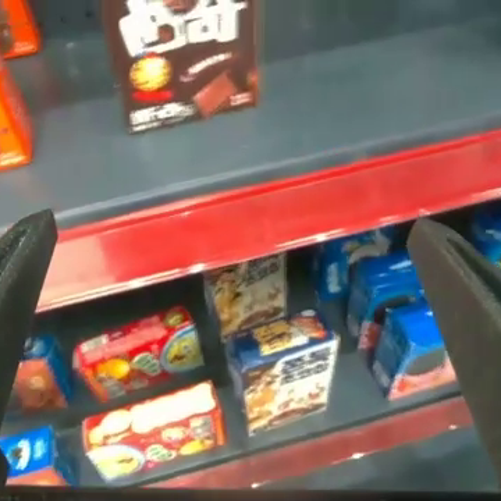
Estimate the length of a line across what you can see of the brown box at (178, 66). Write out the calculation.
Actual span ≈ 8.8 cm
Opposite edges: (114, 66), (256, 66)
Apparent span = 256 - 114 = 142 px
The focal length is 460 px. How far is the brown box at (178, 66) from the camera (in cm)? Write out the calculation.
Distance = focal length · actual span / apparent span = 460 · 8.8 / 142 = 28.5 cm
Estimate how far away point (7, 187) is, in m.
0.27
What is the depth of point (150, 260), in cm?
25.6
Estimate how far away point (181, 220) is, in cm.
25.0
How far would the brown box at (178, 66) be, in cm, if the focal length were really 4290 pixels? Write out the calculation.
Distance = focal length · actual span / apparent span = 4290 · 8.8 / 142 = 265.9 cm
